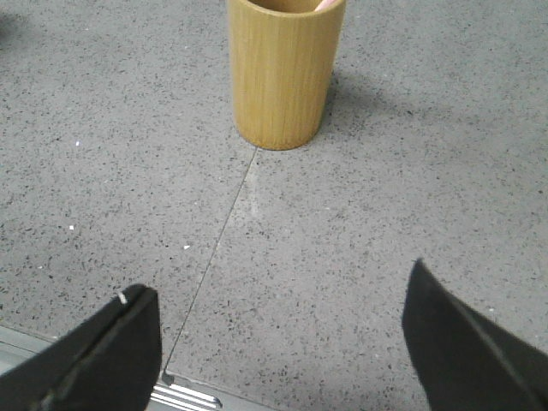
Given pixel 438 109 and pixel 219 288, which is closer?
pixel 219 288

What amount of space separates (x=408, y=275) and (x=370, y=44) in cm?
25.9

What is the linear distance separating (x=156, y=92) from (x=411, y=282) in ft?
1.130

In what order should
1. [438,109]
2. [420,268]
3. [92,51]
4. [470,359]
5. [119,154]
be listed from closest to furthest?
[470,359] → [420,268] → [119,154] → [438,109] → [92,51]

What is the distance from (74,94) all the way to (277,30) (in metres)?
0.228

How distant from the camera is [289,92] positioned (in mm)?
309

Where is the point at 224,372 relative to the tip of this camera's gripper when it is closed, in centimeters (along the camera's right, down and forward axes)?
(-3.2, 8.0, 15.2)

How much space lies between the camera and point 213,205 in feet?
1.096

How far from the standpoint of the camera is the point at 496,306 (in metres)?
0.296

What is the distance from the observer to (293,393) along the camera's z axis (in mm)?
263

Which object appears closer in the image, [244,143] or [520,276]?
[520,276]

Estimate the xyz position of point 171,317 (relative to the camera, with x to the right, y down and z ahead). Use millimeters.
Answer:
(-67, 82, 286)

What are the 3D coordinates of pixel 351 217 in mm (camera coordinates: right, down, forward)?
(63, 17, 332)

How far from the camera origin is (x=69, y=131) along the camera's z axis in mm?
371

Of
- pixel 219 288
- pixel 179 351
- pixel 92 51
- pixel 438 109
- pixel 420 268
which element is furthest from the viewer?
pixel 92 51

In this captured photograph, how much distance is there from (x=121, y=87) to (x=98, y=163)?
0.294ft

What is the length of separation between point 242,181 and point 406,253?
5.49 inches

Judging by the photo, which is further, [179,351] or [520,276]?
[520,276]

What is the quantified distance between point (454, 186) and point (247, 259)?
0.597 feet

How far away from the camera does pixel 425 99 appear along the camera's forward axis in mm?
405

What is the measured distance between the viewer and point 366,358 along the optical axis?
0.275m

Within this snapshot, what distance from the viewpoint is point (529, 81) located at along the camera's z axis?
423mm

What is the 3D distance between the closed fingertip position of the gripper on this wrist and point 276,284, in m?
0.186

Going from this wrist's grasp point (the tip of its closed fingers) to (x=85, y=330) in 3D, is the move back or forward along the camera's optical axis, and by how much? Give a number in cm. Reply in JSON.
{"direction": "back", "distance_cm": 2.8}

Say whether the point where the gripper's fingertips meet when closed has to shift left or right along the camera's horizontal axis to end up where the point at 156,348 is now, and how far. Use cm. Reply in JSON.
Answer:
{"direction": "left", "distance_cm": 3.3}

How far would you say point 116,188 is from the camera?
340 millimetres

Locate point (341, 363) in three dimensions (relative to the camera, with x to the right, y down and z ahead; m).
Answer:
(0.045, 0.108, 0.273)
